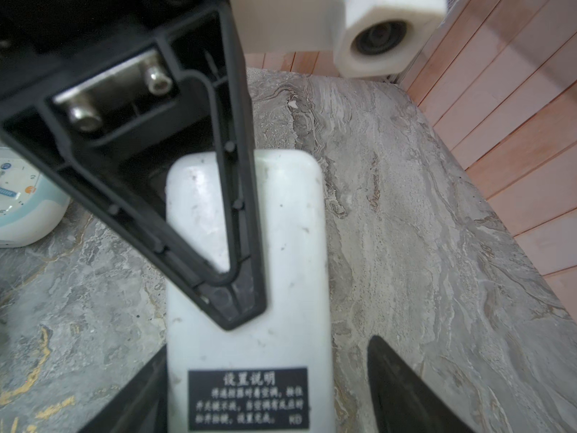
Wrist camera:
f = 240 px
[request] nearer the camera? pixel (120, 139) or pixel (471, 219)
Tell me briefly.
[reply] Pixel (120, 139), by the look of it.
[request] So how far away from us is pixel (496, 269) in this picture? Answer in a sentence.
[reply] I'd say 0.363 metres.
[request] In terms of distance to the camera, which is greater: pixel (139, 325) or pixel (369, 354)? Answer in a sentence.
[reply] Pixel (139, 325) lies farther out.
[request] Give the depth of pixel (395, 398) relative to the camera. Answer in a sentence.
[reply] I'd say 0.076 metres.
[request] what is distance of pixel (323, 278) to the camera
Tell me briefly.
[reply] 0.081 metres or so.
